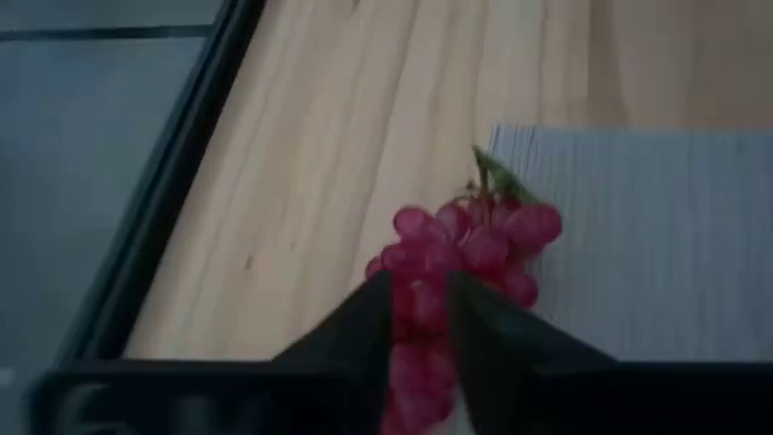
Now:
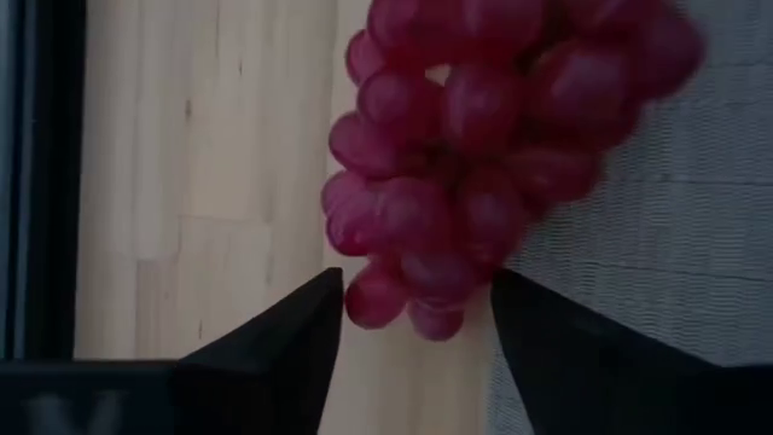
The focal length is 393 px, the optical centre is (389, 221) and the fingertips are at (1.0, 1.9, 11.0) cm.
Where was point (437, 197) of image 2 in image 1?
[415, 354]
